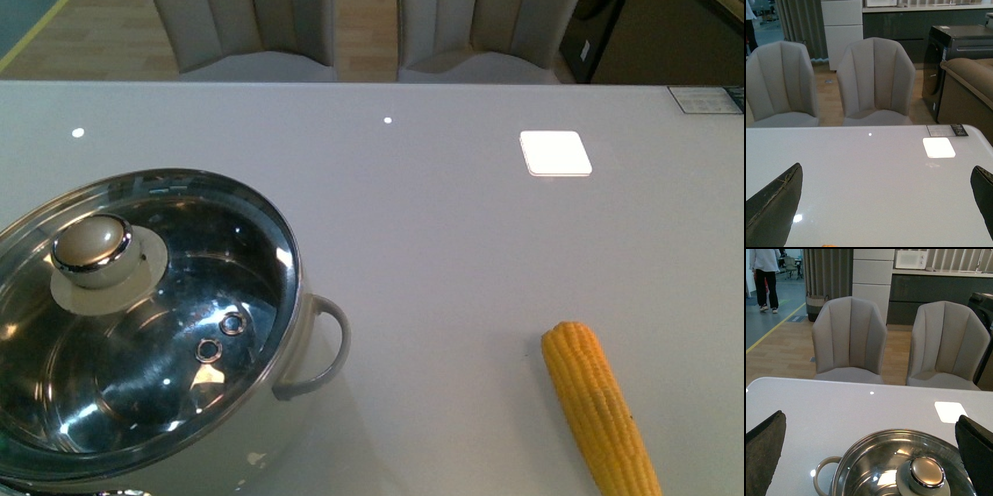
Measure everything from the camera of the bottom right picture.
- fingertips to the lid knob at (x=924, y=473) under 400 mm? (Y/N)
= Y
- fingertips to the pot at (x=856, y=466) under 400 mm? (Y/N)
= Y
